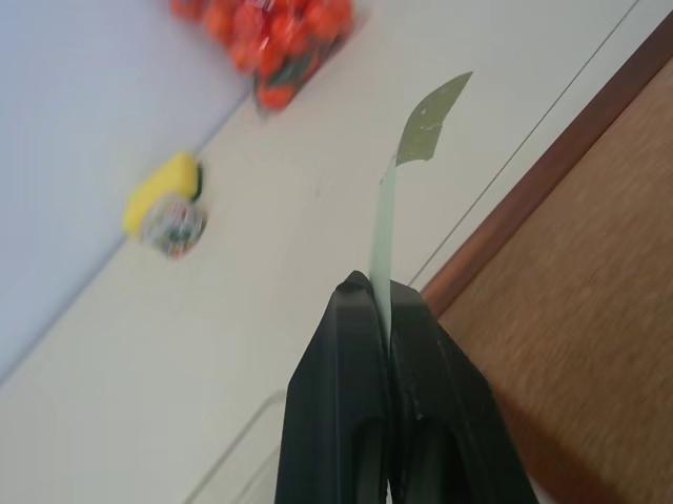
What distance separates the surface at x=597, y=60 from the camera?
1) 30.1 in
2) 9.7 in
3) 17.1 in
2
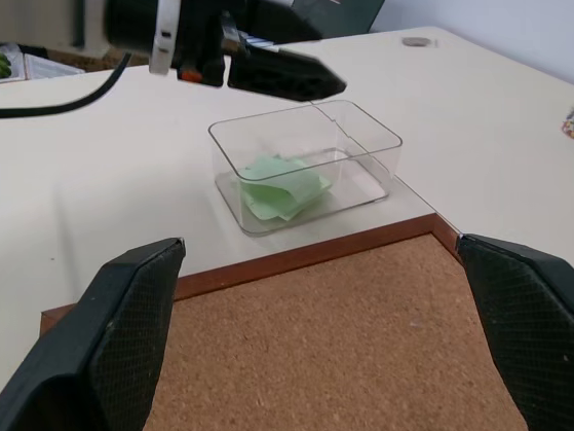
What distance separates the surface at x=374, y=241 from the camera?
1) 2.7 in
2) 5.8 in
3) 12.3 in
3
